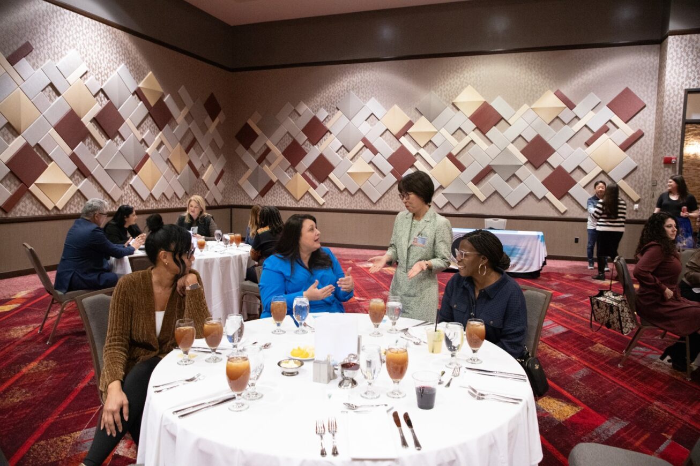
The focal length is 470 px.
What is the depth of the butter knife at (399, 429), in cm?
118.8
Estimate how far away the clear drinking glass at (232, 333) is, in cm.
160.2
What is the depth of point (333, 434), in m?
1.17
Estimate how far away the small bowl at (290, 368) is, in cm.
155.1
